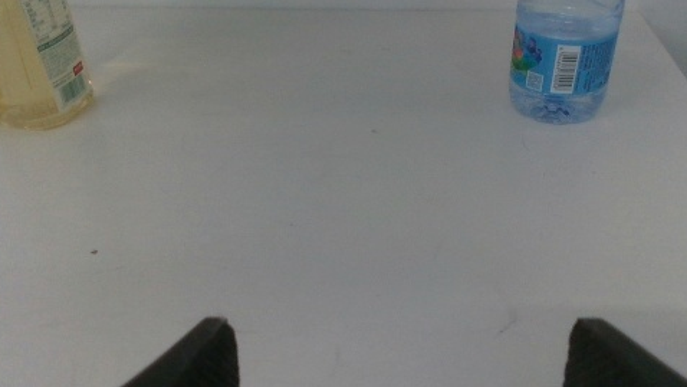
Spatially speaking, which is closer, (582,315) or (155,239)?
(582,315)

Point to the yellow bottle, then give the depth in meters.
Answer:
(9, 28), 0.408 meters

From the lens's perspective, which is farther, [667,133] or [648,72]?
[648,72]

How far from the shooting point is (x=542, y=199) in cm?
36.8

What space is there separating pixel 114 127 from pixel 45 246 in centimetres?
12.3

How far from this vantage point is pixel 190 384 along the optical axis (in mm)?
93

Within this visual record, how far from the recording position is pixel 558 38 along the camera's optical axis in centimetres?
39.5

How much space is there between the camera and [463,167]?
1.309ft

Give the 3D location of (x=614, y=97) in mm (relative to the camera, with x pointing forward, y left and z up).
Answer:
(464, -196, 70)

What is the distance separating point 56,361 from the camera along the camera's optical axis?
0.290m

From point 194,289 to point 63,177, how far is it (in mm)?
141

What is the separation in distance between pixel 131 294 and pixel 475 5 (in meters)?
0.433

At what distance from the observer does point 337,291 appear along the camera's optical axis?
31.7 centimetres

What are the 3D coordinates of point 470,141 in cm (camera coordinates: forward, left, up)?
(42.3, -8.3, 3.4)

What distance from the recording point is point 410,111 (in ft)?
1.503

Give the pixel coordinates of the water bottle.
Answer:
(569, 28)

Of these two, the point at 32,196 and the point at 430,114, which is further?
the point at 430,114

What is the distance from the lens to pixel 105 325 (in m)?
0.307

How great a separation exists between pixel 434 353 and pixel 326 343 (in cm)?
4.8
